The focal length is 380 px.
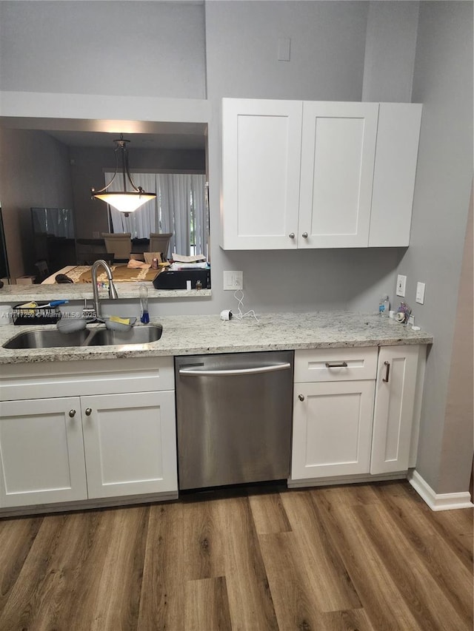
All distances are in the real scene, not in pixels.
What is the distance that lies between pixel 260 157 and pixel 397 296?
3.88 feet

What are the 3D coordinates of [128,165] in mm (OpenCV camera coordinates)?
(-1373, -1903, 4867)

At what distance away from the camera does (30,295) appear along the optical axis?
7.59 feet

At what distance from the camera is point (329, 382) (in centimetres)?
201

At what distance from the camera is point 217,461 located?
2.01 meters

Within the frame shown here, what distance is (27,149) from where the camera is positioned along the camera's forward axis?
3.99 meters

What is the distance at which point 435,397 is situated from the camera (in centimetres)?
201

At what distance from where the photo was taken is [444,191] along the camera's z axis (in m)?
1.88

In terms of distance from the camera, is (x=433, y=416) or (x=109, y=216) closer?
(x=433, y=416)

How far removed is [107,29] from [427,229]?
2.04 meters

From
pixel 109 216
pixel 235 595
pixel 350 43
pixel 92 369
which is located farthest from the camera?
pixel 109 216

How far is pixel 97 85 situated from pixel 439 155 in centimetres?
186

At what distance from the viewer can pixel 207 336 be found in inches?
80.0

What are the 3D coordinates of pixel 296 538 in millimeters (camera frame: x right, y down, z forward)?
(284, 1064, 1829)

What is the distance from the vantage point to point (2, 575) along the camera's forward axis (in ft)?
5.32

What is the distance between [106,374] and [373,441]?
1.46 meters

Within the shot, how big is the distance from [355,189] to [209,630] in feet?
6.85

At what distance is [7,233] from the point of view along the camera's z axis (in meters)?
3.46

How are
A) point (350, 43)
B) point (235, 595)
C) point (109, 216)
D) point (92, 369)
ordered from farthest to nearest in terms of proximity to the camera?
point (109, 216) > point (350, 43) > point (92, 369) > point (235, 595)

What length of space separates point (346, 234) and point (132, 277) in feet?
5.97

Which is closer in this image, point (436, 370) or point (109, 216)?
point (436, 370)

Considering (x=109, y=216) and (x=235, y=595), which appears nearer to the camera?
(x=235, y=595)

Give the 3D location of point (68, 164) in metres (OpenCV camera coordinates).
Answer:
(-2.12, -1.90, 4.84)
